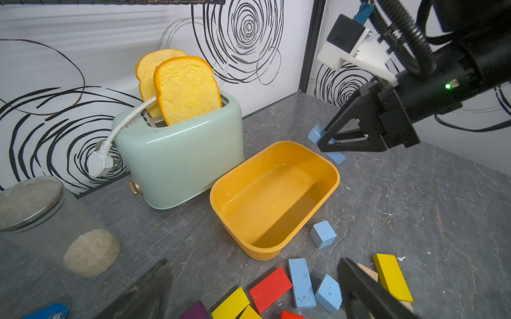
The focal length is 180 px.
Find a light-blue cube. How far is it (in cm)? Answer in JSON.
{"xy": [323, 235], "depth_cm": 30.6}
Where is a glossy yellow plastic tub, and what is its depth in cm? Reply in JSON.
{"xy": [267, 197], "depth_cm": 38.9}
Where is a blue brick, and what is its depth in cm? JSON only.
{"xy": [329, 297], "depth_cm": 24.5}
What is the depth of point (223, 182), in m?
0.347
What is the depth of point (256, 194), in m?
0.393
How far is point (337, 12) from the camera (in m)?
0.623
